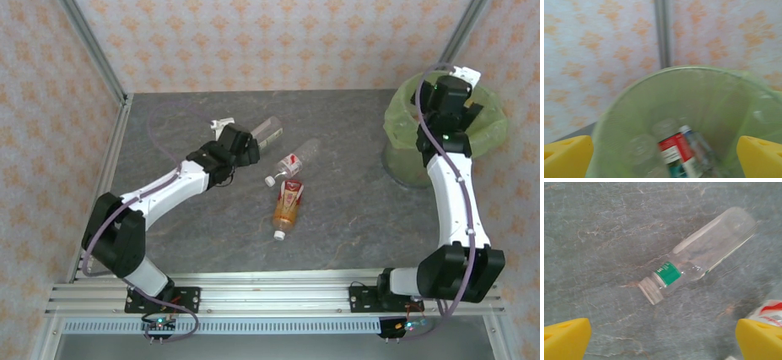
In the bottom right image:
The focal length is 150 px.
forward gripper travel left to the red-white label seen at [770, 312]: 84 mm
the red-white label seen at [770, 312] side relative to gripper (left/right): right
